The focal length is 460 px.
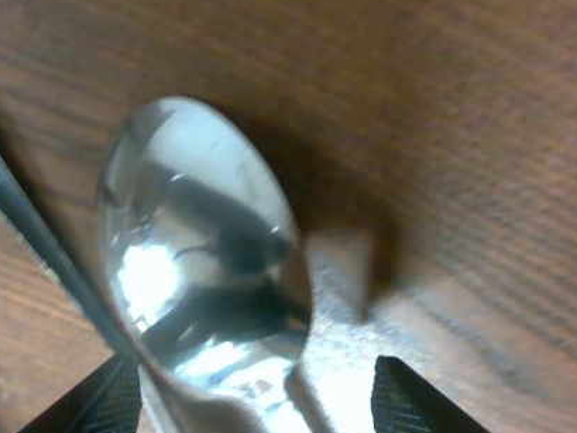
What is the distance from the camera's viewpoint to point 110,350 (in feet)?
0.374

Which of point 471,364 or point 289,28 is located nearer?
point 289,28

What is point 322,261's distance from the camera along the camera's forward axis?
0.110 meters

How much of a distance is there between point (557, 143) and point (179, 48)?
8.5 cm

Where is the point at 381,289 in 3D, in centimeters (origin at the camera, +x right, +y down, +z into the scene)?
(2.2, 1.8, 11.2)

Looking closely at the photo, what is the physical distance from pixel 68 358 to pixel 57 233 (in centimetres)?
3.4

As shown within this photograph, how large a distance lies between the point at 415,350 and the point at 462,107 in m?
0.059

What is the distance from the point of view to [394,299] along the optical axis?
11.3 centimetres

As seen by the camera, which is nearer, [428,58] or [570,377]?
[428,58]

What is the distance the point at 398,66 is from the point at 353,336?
0.064 metres

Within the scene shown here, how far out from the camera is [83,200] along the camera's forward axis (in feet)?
0.342

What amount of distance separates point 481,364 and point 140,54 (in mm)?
110

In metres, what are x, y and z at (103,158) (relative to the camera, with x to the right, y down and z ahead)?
(-0.043, -0.013, 0.102)

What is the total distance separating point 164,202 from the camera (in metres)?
0.089

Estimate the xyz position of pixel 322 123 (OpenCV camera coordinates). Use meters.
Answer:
(0.007, -0.021, 0.102)

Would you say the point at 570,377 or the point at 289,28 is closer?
the point at 289,28

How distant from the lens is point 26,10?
0.307 feet

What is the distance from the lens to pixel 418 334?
0.377ft

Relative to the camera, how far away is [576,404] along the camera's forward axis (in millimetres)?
121

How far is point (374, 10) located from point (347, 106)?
0.020 meters

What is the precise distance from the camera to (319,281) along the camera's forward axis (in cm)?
11.1
